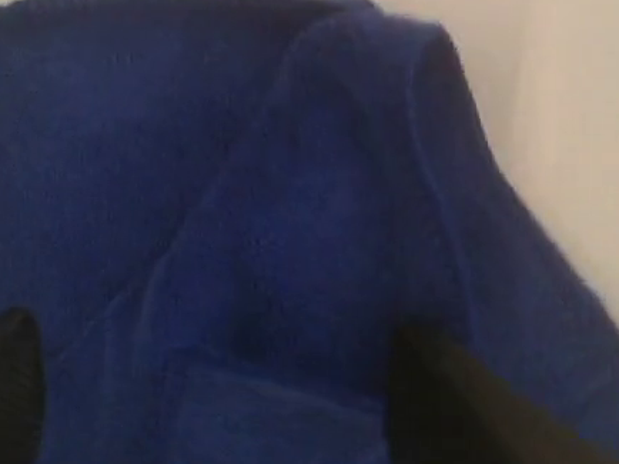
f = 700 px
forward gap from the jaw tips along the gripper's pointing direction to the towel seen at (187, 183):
8.5 centimeters.
